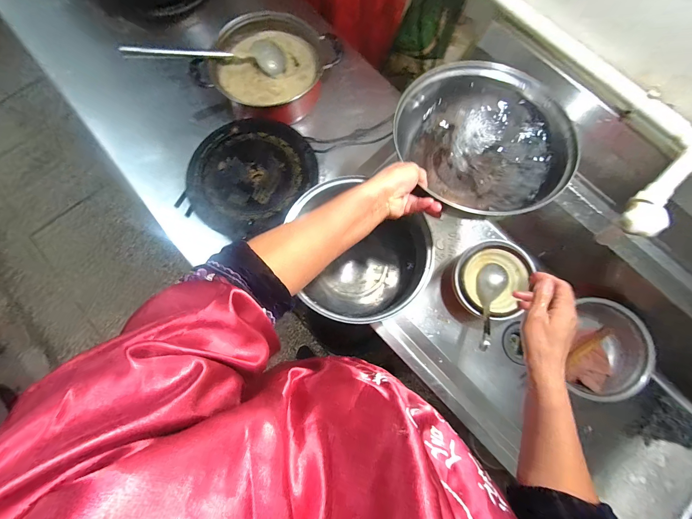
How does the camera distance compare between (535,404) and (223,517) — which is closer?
(223,517)

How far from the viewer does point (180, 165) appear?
74.0 cm

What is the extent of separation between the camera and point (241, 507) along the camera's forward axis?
0.143 m

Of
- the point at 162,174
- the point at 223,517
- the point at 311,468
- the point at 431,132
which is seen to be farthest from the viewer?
the point at 162,174

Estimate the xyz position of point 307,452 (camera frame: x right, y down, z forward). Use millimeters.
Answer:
(-27, 133, 202)

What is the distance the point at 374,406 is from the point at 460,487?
91 mm

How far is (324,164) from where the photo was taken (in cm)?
69.4

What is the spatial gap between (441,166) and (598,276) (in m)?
0.621

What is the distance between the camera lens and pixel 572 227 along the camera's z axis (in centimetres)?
85.1

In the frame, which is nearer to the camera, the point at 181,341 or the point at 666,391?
the point at 181,341

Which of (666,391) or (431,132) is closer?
(431,132)

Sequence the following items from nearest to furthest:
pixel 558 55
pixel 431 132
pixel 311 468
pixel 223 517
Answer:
pixel 223 517, pixel 311 468, pixel 431 132, pixel 558 55

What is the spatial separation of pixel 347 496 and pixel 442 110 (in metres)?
0.561

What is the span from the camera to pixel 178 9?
0.847 m

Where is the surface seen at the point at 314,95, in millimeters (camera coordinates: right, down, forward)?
(-81, -421, 751)

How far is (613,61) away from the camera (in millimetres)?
521

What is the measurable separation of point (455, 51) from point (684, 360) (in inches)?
42.03

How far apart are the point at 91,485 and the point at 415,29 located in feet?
3.157

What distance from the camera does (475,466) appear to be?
25.8 cm

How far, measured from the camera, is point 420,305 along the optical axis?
84.4 cm

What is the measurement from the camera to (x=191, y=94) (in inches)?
29.32

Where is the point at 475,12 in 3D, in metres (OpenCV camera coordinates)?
(0.276, -0.525, 0.621)

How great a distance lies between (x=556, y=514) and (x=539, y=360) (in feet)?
0.513
